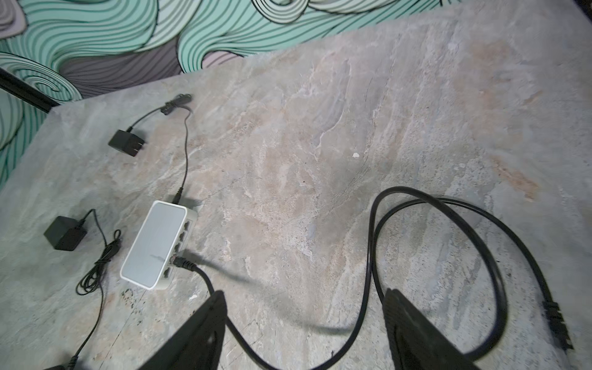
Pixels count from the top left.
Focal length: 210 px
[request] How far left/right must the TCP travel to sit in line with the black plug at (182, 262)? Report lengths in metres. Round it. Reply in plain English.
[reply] The horizontal offset in the image from the tool tip to the black plug at (182, 262) is 0.16 metres left.
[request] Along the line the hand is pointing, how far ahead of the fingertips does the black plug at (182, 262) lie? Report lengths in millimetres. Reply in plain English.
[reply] Looking down the gripper's axis, the fingertips are behind the black plug at (182, 262) by 140 millimetres.
